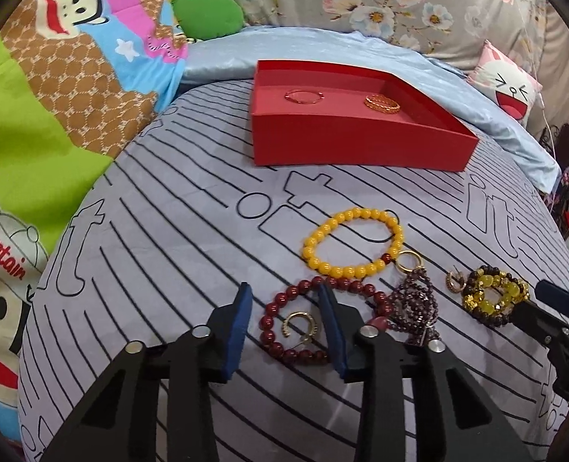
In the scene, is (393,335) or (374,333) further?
(393,335)

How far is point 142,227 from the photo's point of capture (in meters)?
0.151

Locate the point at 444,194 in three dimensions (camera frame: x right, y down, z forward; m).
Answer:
(0.157, -0.036, 0.187)

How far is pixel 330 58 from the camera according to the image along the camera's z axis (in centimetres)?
38.7

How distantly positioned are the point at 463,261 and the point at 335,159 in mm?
140

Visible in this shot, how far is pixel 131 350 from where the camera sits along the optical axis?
0.064m

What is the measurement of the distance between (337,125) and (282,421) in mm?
198

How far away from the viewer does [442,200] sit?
0.181m

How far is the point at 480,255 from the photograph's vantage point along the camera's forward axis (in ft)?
0.477

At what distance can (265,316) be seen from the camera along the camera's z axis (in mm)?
119

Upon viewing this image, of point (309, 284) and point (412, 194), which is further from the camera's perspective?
point (412, 194)

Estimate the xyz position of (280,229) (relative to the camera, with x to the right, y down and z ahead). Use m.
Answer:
(-0.003, -0.001, 0.155)

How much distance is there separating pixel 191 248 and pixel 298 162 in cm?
11.3

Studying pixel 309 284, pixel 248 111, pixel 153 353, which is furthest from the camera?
pixel 248 111

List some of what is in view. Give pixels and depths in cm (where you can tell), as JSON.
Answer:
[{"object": "gold bangle", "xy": [382, 104]}, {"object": "dark red bead bracelet", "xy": [314, 318]}, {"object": "red tray", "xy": [359, 141], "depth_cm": 17.9}, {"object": "striped bedsheet", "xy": [171, 284], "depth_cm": 12.7}, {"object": "yellow bead bracelet", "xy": [354, 243]}, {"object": "thin red bangle", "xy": [305, 96]}]

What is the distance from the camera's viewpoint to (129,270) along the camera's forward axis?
12.9 cm

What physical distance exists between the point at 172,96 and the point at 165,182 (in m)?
0.257

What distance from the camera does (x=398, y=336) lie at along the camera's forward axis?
0.370 feet
